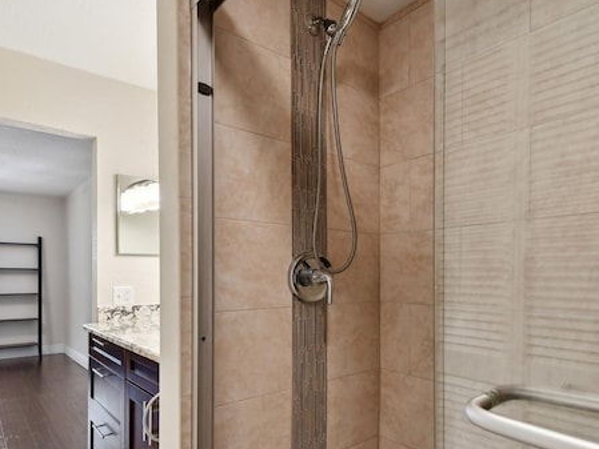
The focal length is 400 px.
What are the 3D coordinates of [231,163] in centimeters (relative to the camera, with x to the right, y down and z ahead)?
(-22, -20, 134)

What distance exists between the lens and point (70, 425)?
3215 mm

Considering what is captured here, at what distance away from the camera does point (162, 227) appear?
50.1 inches

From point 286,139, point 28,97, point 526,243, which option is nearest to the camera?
point 526,243

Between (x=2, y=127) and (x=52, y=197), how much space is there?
3442 mm

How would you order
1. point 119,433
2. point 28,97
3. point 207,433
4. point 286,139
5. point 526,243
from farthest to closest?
point 28,97 → point 119,433 → point 286,139 → point 207,433 → point 526,243

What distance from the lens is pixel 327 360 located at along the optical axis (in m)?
1.55

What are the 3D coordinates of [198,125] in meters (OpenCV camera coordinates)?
(-0.30, -0.29, 1.24)

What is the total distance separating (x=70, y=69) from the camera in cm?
276

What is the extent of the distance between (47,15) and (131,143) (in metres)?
0.98

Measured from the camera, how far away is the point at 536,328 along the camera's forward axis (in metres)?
0.75

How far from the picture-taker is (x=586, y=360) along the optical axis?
68cm

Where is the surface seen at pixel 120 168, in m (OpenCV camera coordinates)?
(-1.28, -0.40, 3.00)

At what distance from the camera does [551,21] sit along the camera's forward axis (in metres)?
0.79

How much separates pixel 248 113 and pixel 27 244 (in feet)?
20.5

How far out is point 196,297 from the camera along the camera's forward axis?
1.20 meters

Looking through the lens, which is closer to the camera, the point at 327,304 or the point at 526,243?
the point at 526,243

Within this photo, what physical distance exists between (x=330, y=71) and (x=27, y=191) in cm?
602

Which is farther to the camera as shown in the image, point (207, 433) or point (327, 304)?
point (327, 304)

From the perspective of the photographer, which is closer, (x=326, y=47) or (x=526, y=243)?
(x=526, y=243)

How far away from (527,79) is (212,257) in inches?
37.1

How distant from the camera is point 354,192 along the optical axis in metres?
1.69

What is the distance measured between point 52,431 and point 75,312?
3.05 meters
